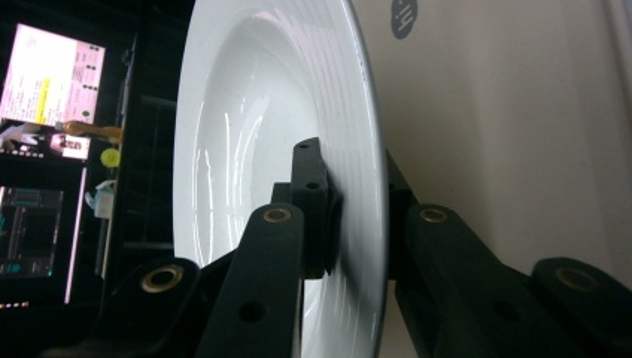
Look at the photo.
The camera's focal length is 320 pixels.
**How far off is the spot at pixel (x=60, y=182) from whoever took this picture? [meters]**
1.512

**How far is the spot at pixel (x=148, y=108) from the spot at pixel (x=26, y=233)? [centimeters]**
79.3

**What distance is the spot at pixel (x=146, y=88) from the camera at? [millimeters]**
1715

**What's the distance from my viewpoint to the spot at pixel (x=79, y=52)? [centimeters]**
162.4

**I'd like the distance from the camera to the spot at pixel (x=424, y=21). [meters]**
0.166

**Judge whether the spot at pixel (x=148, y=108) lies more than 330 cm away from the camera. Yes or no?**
No.

